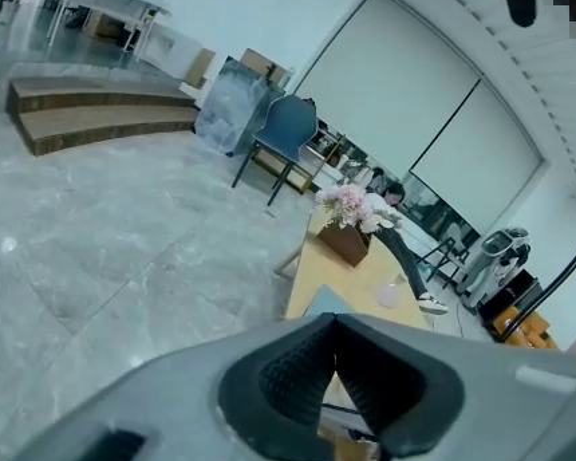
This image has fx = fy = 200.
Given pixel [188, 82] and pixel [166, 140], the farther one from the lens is pixel [188, 82].
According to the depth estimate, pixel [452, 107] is 1.7 m from the camera.
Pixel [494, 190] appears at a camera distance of 1.9 m.
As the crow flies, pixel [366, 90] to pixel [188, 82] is 2.1 m.
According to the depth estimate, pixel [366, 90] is 1.9 m from the camera.
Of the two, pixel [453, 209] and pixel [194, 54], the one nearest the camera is pixel [194, 54].
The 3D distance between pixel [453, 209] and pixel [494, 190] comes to 0.7 m.
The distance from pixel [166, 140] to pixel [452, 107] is 3.0 m.
